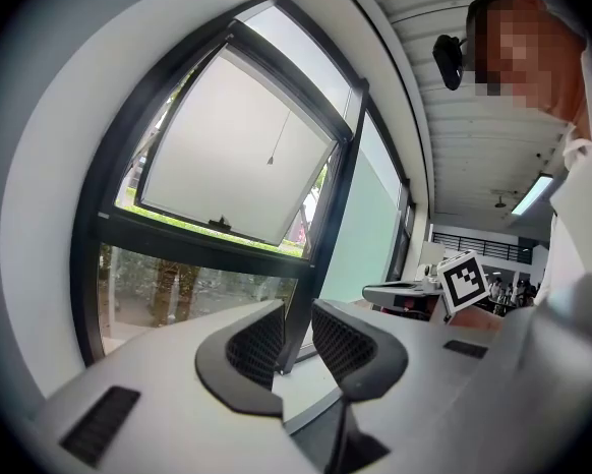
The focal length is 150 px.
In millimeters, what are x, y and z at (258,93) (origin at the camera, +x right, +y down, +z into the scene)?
(-174, -663, 529)

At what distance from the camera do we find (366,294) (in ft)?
0.807

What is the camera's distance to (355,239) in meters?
1.219

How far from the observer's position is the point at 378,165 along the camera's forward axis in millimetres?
1430

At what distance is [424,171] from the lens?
1.660 metres

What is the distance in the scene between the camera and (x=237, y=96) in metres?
0.496

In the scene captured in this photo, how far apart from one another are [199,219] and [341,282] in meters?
1.091

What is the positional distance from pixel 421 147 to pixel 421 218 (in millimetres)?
1660

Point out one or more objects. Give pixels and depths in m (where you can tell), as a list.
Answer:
- roller blind (239, 152): 0.636 m
- thin pull cord (271, 160)

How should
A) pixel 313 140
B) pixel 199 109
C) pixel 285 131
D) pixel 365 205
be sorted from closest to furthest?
pixel 199 109 → pixel 285 131 → pixel 313 140 → pixel 365 205

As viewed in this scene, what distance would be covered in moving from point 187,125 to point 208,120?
0.292 ft

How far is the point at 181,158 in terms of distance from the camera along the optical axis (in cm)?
51.7

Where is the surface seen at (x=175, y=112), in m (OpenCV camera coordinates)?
(-0.466, -0.470, 0.387)

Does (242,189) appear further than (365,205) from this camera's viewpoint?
No

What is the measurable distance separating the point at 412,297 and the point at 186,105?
90.9 centimetres

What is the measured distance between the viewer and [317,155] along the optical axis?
869 mm

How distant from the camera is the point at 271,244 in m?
0.949

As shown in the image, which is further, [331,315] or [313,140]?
[313,140]
